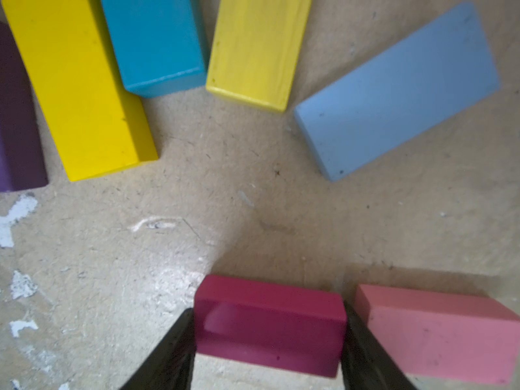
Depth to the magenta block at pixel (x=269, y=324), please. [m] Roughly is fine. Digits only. 0.09
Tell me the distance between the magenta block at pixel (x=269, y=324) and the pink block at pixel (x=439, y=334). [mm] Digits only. 68
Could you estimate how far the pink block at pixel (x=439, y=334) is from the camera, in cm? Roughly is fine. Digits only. 9
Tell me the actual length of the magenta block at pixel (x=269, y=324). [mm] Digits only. 59
